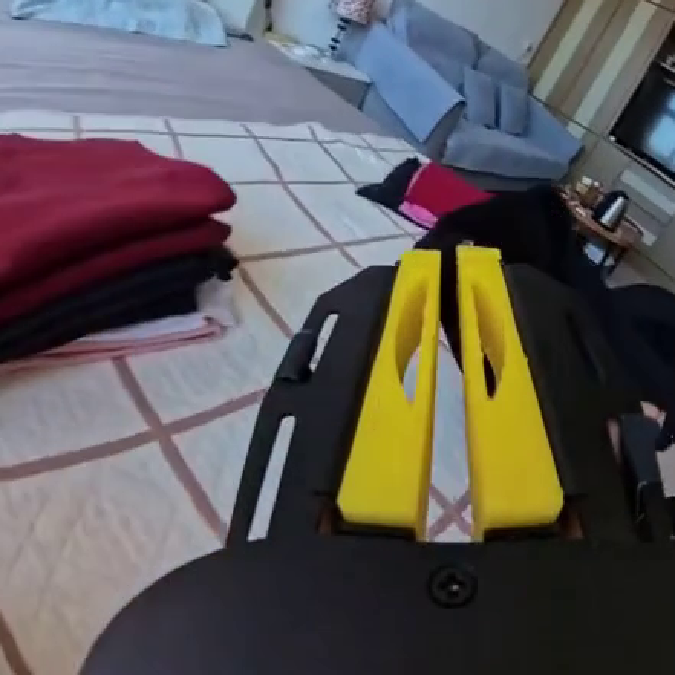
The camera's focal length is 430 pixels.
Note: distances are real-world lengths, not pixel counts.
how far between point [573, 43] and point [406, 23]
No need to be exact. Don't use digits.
two hundred sixteen centimetres
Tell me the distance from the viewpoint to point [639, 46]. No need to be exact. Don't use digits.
two hundred fifty-three centimetres
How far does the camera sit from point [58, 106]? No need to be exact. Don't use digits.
sixty-seven centimetres
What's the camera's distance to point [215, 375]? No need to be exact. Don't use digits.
forty-three centimetres
